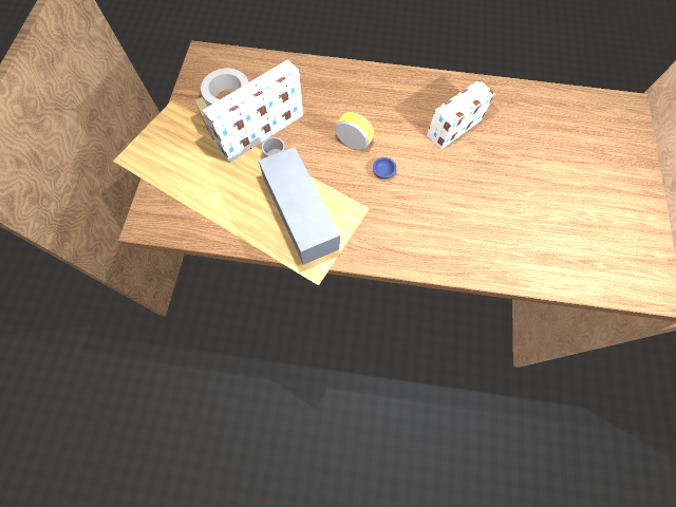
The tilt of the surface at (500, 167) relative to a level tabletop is 0°.
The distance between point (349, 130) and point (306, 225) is 25.1 cm.
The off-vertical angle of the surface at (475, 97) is 89°.
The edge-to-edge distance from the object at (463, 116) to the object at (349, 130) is 13.3 cm.
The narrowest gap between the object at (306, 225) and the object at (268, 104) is 8.4 cm.
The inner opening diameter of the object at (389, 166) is 4.4 cm.
